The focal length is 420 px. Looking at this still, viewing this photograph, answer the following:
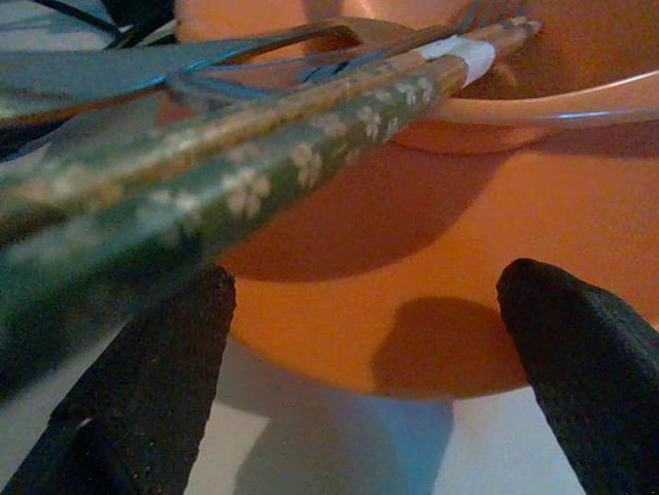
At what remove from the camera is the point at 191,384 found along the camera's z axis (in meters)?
0.076

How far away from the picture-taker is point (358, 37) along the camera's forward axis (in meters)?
0.126

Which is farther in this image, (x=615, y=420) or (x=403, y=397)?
(x=403, y=397)

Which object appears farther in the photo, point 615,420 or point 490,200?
point 490,200

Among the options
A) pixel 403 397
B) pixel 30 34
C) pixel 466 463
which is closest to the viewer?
pixel 403 397

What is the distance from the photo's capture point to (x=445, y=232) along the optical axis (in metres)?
0.121

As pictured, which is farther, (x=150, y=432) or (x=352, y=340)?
(x=352, y=340)

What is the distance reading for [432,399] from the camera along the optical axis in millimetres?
92

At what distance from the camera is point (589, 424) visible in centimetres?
6.8

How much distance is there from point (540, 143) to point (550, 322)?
7.6 cm

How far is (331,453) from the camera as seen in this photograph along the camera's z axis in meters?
0.118

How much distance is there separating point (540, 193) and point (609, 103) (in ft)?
0.178

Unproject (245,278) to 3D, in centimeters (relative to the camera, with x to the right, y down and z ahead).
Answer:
(-2.2, 0.8, 10.6)

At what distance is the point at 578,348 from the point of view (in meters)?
0.072

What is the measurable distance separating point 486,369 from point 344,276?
4.1 cm

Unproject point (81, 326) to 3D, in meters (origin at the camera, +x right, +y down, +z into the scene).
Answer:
(-0.029, 0.009, 0.049)

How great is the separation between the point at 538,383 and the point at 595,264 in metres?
0.043

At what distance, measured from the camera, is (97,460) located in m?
0.055

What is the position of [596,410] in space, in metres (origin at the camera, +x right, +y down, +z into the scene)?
(0.043, 0.026, 0.067)

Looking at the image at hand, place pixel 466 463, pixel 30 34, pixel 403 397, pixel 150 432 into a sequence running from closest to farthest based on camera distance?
pixel 150 432 → pixel 403 397 → pixel 466 463 → pixel 30 34

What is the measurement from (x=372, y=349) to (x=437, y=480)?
0.046 metres

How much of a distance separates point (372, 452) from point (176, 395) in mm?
68

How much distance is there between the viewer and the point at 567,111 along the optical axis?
0.074 m
